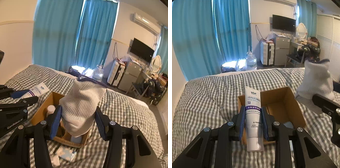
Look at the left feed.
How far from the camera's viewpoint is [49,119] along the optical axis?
0.250ft

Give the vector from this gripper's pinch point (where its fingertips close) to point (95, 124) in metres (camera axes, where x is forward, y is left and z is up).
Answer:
(0.241, -0.070, -0.169)

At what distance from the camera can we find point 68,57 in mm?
1963

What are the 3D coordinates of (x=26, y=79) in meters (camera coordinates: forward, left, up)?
(0.464, 0.415, 0.039)

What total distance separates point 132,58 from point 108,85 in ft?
3.49

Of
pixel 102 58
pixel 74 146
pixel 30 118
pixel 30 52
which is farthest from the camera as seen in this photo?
pixel 102 58

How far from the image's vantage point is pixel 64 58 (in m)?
1.78

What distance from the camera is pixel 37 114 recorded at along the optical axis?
10.46 inches

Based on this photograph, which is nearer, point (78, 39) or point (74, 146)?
point (74, 146)

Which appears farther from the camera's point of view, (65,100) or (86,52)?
(86,52)

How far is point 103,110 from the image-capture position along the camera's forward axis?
436mm

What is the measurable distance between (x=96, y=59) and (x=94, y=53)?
0.19 metres

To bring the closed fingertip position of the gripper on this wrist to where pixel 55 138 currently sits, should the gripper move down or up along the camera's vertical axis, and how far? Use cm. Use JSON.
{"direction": "down", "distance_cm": 15.0}

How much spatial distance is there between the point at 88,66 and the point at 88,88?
239.3 cm

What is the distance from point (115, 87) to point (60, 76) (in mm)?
1686

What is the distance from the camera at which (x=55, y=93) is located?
36.8 centimetres

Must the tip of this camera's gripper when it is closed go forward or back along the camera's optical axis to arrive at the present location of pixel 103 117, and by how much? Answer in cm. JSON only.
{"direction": "back", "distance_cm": 4.0}

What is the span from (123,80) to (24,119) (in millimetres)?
2084

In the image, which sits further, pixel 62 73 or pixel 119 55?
pixel 119 55

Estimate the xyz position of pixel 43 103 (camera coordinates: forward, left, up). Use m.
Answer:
(0.305, 0.174, -0.085)

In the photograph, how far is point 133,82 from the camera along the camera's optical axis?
1.79 metres

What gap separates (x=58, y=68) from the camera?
170.2 cm

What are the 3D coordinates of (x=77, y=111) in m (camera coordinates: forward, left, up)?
(0.108, 0.009, -0.038)

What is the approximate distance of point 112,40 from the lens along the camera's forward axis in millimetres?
1842

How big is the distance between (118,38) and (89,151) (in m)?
2.32

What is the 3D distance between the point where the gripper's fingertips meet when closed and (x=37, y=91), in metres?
0.12

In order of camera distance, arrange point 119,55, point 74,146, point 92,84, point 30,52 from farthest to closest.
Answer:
point 119,55, point 30,52, point 74,146, point 92,84
